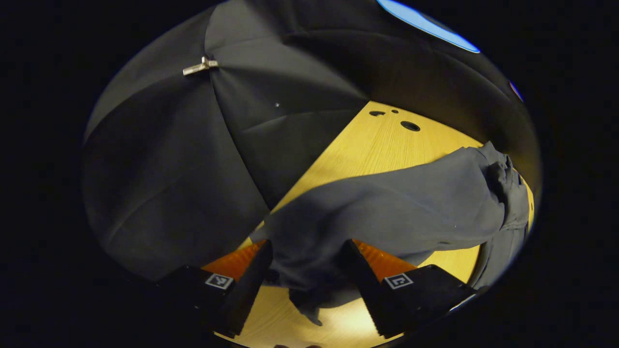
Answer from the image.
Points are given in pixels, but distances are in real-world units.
spatial distance the spot at [292, 67] to the spot at [239, 146]: 33 cm
the spot at [392, 256] z distance from camera: 10 cm
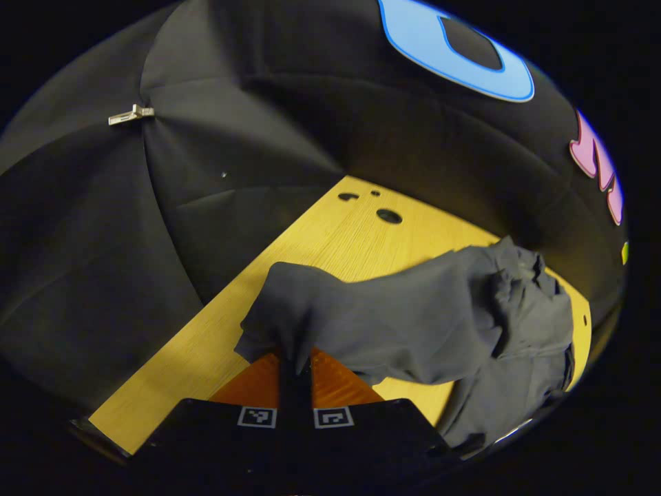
spatial distance the spot at [124, 147] to the spot at [385, 368]: 61 cm
the spot at [388, 404] z distance from camera: 7 cm
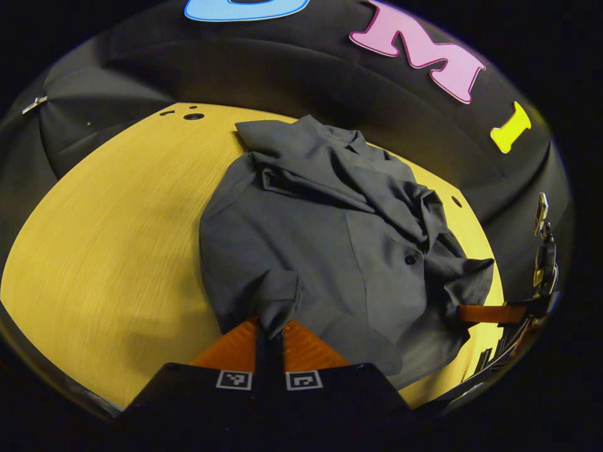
spatial distance the spot at [394, 163] to the spot at [374, 250]: 31 cm
the spot at [374, 250] z distance from camera: 26 cm
